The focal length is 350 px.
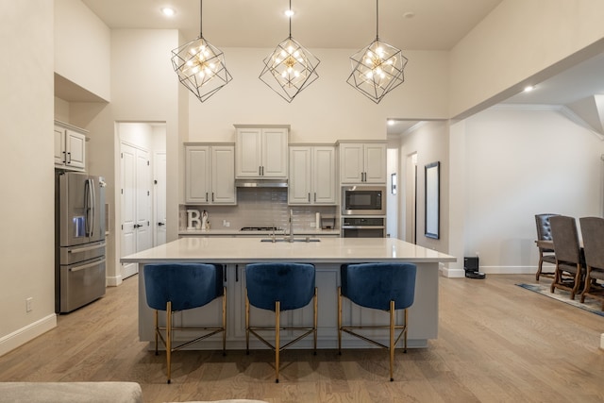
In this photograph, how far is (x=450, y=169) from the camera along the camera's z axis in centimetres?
591

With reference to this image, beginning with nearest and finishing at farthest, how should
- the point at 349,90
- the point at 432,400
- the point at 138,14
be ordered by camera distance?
the point at 432,400 < the point at 138,14 < the point at 349,90

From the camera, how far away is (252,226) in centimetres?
572

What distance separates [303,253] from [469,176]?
4677 mm

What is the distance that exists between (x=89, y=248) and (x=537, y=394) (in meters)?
4.64

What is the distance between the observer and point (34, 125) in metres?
3.28

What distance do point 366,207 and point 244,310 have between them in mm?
2981

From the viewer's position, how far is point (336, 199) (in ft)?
18.0

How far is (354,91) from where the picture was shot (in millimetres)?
5832

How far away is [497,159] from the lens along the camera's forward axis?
632cm

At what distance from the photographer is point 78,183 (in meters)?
4.02

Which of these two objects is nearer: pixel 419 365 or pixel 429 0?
pixel 419 365

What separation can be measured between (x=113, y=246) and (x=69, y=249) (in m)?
1.26

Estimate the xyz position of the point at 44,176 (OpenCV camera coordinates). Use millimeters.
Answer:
(-2504, -248, 3408)

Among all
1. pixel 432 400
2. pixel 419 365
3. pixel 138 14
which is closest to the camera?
pixel 432 400

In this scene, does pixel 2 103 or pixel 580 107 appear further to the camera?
pixel 580 107

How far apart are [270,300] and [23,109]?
9.25ft

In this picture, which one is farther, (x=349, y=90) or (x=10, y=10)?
(x=349, y=90)

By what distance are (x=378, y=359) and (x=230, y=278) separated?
1.37 metres

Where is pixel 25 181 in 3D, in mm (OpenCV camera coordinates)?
(-2492, -179, 3160)

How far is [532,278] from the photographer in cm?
585

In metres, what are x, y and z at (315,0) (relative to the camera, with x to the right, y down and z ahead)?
(0.17, -2.55, 4.45)

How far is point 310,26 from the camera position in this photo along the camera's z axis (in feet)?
16.8
